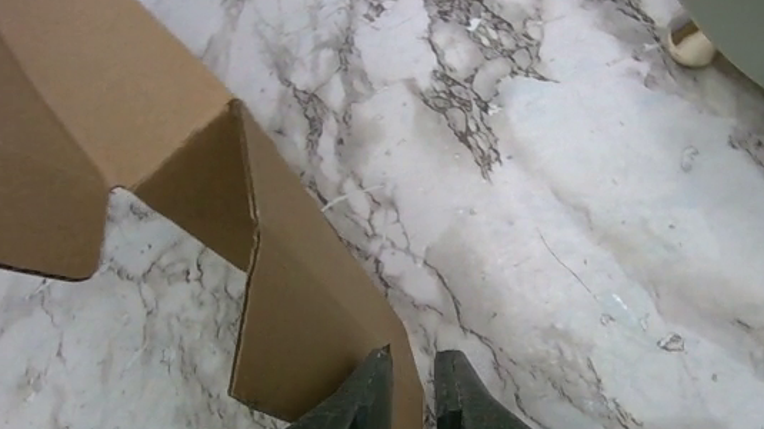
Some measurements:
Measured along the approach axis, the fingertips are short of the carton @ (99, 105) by 2.6 cm.
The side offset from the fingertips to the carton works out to 6.5 cm left.
